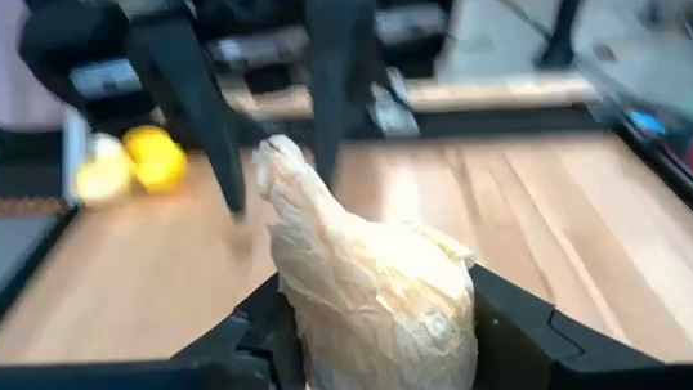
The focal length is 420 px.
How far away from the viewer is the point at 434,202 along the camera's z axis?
0.50 meters

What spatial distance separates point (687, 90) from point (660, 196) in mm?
2754

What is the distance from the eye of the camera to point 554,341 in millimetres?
63

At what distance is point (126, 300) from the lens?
0.40 m

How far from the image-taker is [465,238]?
450 mm

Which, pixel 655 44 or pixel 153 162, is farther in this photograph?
pixel 655 44

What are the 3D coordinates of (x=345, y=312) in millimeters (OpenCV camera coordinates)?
(0, 22, 79)

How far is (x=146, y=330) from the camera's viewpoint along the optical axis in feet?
1.22

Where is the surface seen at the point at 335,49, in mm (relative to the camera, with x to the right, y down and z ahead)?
(-4, -57, 167)

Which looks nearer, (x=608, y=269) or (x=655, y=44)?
(x=608, y=269)

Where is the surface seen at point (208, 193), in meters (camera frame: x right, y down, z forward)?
(-0.178, -0.002, 0.533)

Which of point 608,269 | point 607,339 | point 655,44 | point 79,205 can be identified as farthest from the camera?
point 655,44

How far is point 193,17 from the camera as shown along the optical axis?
17.5 cm

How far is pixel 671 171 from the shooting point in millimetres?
506

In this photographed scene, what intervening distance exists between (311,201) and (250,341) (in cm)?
3.1

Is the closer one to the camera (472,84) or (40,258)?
(40,258)

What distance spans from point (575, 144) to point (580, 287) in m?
0.26

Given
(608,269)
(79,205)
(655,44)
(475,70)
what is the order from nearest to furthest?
(608,269), (79,205), (475,70), (655,44)

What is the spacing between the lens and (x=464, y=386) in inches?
3.23

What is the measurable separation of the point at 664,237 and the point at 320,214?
488mm

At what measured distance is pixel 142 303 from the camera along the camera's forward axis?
0.40 metres

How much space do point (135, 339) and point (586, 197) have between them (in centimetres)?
50.3

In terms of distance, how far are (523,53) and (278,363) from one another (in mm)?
3475
